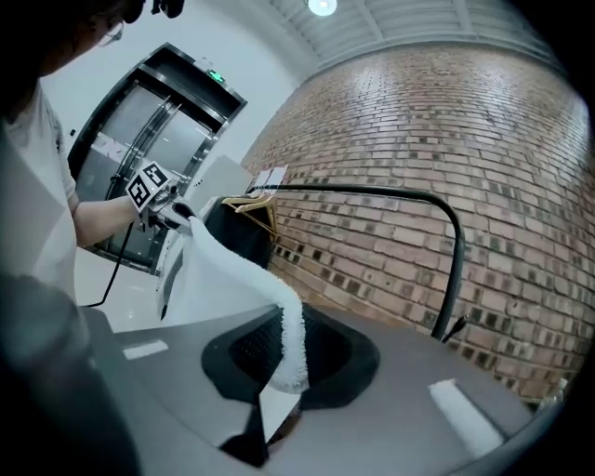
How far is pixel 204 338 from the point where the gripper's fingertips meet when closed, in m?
0.068

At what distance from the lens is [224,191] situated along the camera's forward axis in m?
1.341

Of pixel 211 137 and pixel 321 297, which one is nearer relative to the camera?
pixel 321 297

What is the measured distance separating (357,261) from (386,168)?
0.482m

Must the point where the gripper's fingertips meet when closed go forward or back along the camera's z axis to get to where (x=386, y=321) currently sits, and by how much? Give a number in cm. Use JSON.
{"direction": "forward", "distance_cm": 28.2}

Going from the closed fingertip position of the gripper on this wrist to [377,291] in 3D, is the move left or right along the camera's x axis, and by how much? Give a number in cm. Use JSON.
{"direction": "right", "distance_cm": 30.2}

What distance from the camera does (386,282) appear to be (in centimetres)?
44.1

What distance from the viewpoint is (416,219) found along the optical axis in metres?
0.440

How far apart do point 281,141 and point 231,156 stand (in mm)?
1168

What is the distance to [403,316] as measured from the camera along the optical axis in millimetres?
362

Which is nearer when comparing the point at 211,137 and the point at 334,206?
the point at 334,206

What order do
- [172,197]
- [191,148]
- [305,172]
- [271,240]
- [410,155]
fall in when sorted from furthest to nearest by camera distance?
[191,148], [305,172], [271,240], [410,155], [172,197]

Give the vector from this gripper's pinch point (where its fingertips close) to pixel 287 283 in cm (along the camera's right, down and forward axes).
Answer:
(-3.9, 20.2, 60.3)

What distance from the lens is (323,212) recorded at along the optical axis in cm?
73.1

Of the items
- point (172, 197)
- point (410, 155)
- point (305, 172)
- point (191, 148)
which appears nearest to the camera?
point (172, 197)

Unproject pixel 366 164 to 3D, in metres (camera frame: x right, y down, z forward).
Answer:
(0.380, -0.381, 0.665)

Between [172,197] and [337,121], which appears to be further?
[337,121]

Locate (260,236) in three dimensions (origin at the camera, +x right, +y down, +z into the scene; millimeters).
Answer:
(-198, 12, 759)

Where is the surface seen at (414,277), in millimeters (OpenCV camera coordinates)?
(404, 148, 386)

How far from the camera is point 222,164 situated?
49.40 inches

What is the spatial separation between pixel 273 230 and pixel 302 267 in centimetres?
30.1

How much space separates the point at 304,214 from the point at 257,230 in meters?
0.287

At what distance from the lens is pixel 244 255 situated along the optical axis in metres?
0.653

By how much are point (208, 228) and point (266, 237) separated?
371 millimetres

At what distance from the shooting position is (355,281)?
0.511 m

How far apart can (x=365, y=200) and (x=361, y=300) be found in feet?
1.439

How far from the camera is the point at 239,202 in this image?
556 millimetres
